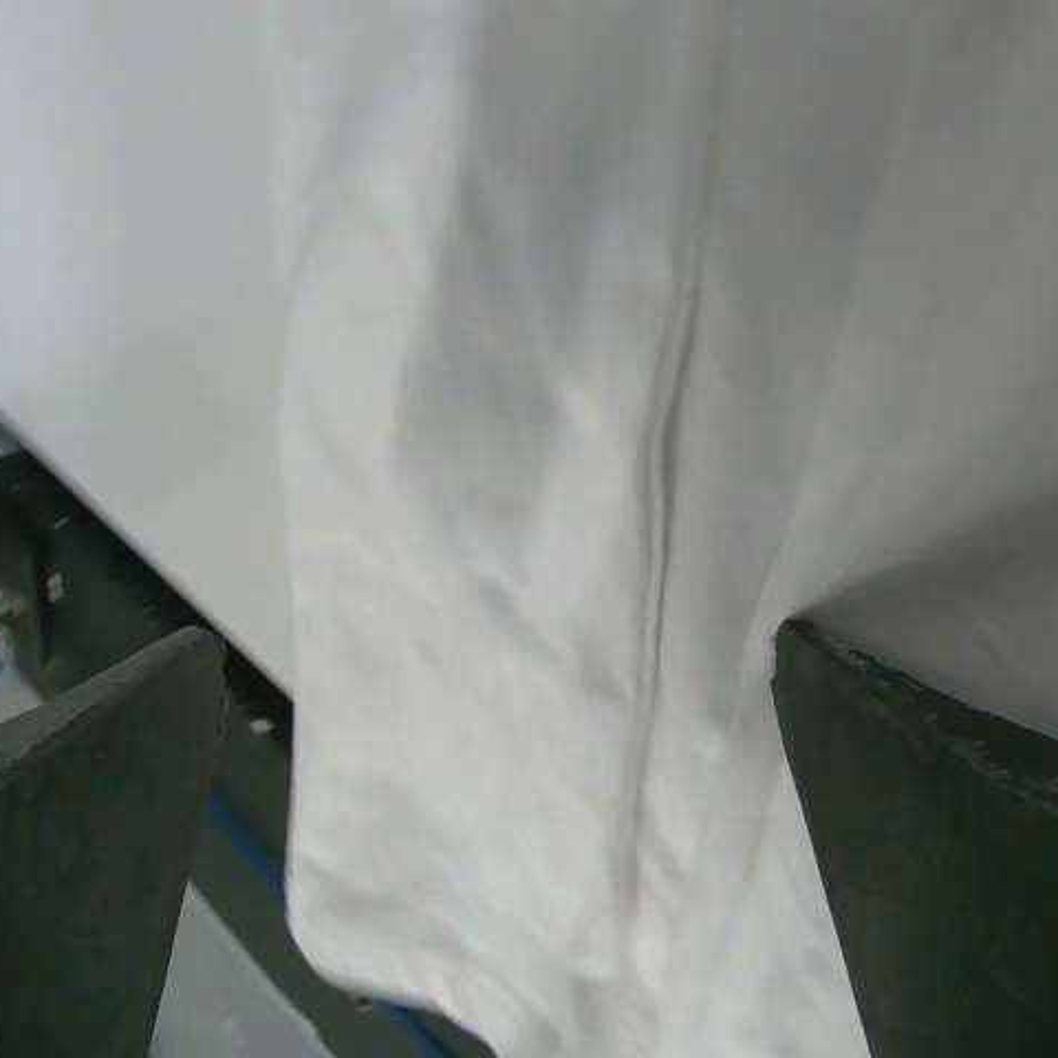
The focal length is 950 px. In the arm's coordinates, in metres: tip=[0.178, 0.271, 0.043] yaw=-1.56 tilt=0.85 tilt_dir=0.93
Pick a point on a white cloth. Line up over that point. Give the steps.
White cloth: pixel (876, 314)
Spot straight below the gripper: (594, 590)
Offset right in the picture ≈ 0.041 m
Offset up in the picture ≈ 0.053 m
Picture right, in the arm's axes = (cos(yaw), sin(yaw)) = (cos(-1.56), sin(-1.56)) = (0.011, -1.000)
Picture up, in the arm's axes = (-sin(yaw), cos(yaw)) = (1.000, 0.011)
Move = offset right × picture right + offset up × picture up = 0.041 × (0.011, -1.000) + 0.053 × (1.000, 0.011) = (0.053, -0.040) m
Target = tip + move = (0.178, 0.271) + (0.053, -0.040) = (0.231, 0.231) m
Length of the move = √(0.053² + (-0.040)²) = 0.066 m
Lined up already (within 0.02 m)? 0.066 ≥ 0.02, so no
